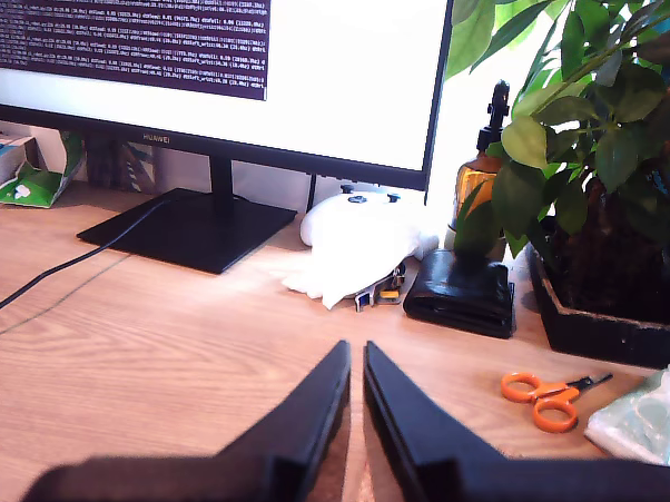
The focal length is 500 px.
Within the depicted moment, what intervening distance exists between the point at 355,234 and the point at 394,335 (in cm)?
11.3

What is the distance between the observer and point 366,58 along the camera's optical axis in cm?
41.1

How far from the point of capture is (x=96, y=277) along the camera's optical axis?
48.0cm

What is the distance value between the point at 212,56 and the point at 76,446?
1.098 feet

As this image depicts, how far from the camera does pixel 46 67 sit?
538 millimetres

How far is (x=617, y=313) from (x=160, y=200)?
0.52m

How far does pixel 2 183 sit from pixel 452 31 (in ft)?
1.92

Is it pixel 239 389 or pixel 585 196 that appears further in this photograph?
pixel 585 196

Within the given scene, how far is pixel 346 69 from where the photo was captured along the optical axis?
420 millimetres

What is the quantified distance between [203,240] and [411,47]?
11.52 inches

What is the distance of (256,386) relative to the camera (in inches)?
14.01

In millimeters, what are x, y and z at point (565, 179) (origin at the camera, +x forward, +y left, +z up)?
(394, -181, 56)

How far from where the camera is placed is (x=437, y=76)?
1.295 ft

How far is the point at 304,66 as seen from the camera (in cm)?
43.3

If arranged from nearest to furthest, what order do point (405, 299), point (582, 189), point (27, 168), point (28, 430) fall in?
point (28, 430) → point (582, 189) → point (405, 299) → point (27, 168)

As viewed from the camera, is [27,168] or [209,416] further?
[27,168]

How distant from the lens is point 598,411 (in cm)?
32.5

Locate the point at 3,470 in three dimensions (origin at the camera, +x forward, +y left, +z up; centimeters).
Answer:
(28.7, 18.4, -12.2)

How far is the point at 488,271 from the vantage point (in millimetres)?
475

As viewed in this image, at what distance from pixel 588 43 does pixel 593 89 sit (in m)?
0.14

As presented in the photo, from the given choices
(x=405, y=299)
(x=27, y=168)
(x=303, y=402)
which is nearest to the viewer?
(x=303, y=402)

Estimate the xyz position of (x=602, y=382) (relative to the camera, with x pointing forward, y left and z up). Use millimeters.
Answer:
(373, -198, -97)

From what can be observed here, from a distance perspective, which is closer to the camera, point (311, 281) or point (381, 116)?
point (381, 116)
